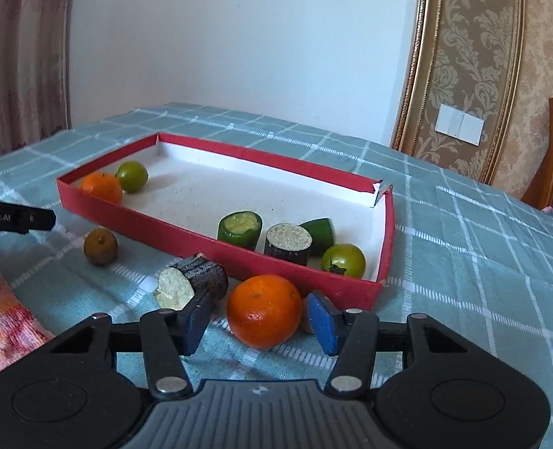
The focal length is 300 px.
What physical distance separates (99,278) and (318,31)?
35.32 inches

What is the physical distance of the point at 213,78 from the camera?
0.876 m

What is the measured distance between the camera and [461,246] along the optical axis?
12.55 inches

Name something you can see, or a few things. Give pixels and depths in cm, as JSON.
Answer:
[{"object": "small brown fruit", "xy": [101, 246], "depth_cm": 19.7}, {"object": "red box", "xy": [166, 227], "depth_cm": 21.1}, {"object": "green tomato", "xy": [133, 176], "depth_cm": 29.0}]

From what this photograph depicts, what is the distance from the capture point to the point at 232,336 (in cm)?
17.6

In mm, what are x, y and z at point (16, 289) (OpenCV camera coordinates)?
(-199, 51, 161)

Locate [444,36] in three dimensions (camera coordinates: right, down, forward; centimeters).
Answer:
(50.6, -55.0, 64.9)

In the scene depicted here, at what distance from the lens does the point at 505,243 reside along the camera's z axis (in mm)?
347

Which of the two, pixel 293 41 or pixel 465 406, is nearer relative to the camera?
pixel 465 406

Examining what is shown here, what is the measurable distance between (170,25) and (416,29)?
77.0cm

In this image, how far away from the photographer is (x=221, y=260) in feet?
0.687

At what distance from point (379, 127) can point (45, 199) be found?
3.009ft

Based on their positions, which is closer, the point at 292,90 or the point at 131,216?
the point at 131,216

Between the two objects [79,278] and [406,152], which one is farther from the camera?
[406,152]

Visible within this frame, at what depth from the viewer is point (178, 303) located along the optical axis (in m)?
0.169

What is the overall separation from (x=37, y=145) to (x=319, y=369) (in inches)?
23.06

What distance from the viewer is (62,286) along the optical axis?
0.177m

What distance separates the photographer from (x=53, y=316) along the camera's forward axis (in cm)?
15.3
